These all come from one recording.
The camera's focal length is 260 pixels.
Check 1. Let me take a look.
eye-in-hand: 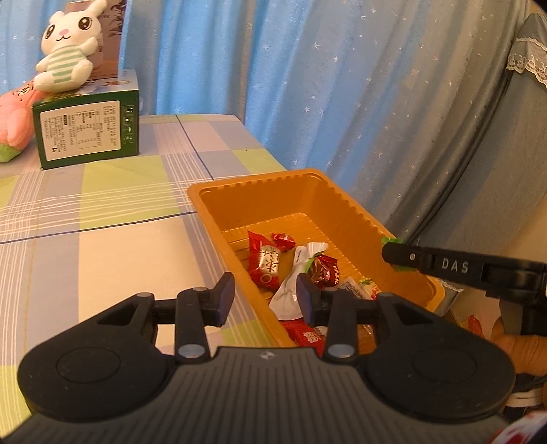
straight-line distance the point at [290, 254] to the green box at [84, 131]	39.4 centimeters
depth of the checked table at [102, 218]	29.6 centimeters
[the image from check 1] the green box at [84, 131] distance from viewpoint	33.9 centimeters
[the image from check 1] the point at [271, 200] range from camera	36.1 centimeters
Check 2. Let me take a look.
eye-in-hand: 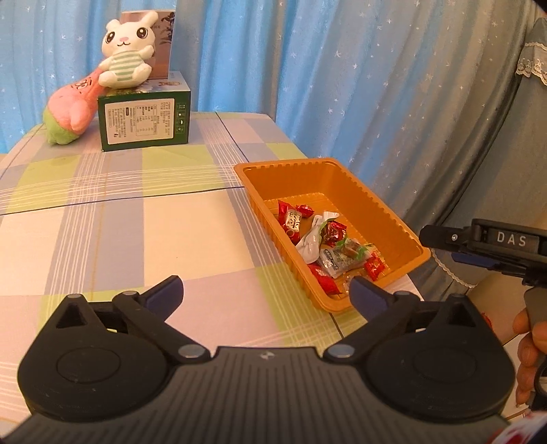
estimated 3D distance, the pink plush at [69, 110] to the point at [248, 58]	57.3 centimeters
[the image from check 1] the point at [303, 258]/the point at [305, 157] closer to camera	the point at [303, 258]
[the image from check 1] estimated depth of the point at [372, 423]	3.5 centimeters
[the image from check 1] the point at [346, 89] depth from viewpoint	74.2 centimeters
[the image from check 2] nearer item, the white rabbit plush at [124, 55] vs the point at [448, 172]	the white rabbit plush at [124, 55]
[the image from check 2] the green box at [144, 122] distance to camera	47.2 centimeters
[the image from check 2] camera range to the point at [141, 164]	45.7 centimeters
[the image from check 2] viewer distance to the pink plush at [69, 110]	41.3 centimeters
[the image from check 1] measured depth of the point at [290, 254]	33.2 centimeters
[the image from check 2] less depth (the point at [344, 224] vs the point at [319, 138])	the point at [344, 224]
